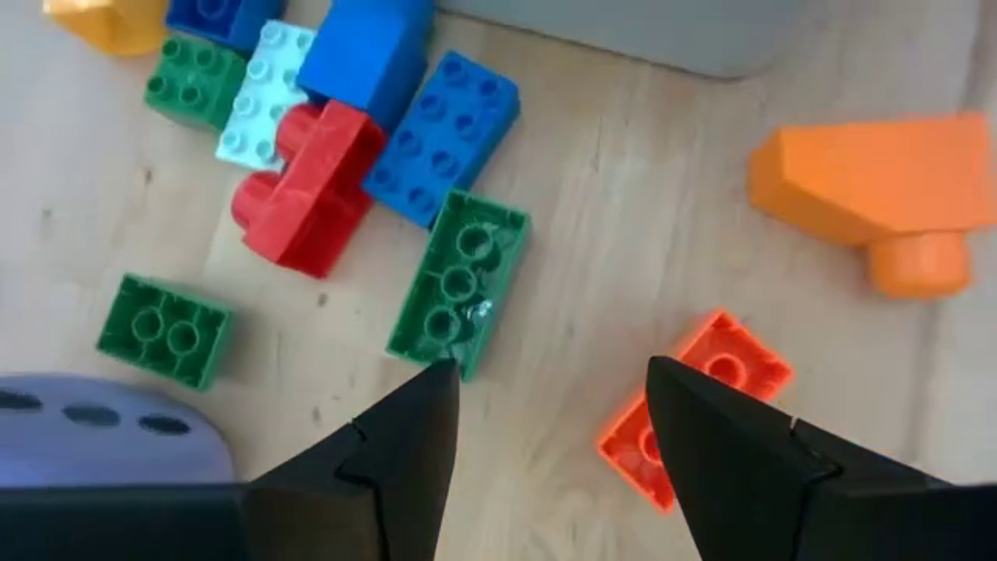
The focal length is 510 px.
Prompt: Would you mind estimating how wide the square green brick at column 164, row 329 is? I need it in mm. Digits only.
Response: 31

Prompt: Compute the norm of the vector from the long green brick at column 461, row 281 to the purple die at column 94, row 424. I need it in mm. Digits only.
Response: 129

Prompt: Give an estimate of the overall length of the square green brick at column 164, row 329. I need it in mm. Digits only.
Response: 47

Prompt: How far off is the flat orange brick at column 751, row 363 from whoever took this picture? I need it in mm. Digits only.
Response: 164

Prompt: Which is more close to camera, the square green brick at column 164, row 329 or the purple die?
Response: purple die

